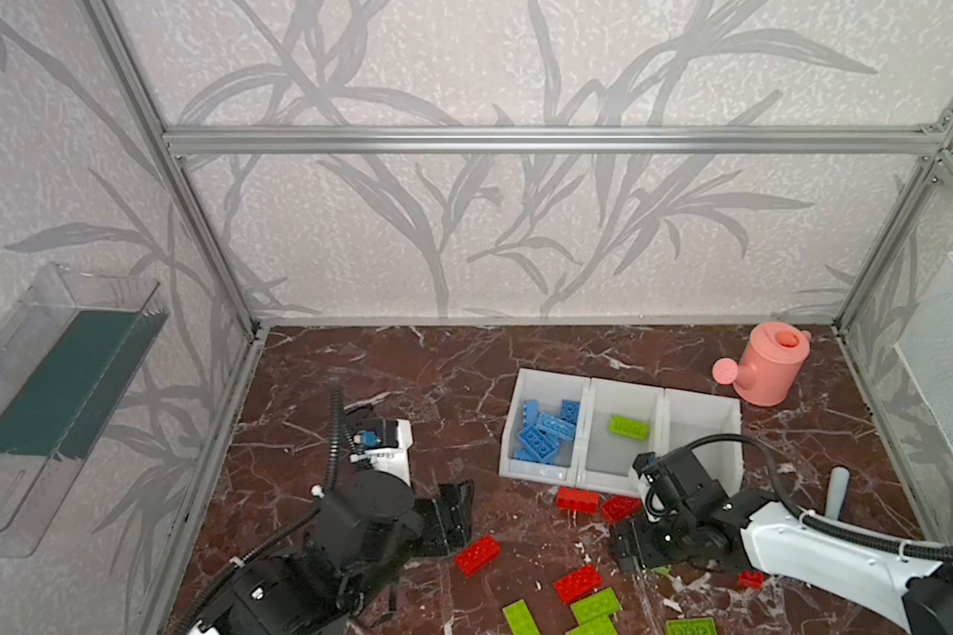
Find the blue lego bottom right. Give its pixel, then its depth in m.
(540, 443), 0.995 m
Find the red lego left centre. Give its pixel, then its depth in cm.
(474, 559), 90.5 cm
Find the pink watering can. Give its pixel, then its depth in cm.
(767, 373), 104.6 cm
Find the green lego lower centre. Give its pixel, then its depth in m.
(594, 633), 0.839 m
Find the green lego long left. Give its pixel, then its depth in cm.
(519, 617), 85.7 cm
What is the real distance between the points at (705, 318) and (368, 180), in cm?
69.9
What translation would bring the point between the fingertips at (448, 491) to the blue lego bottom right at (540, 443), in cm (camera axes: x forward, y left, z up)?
27.8, -11.2, 2.6
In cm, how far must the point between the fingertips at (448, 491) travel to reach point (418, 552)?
11.6
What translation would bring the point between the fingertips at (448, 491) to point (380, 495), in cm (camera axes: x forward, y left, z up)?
-20.1, 3.3, 3.3
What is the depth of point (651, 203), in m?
1.076
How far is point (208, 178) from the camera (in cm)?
102.4
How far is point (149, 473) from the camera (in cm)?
96.2
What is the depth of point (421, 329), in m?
1.223
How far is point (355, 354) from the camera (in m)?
1.189
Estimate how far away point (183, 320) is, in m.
1.061
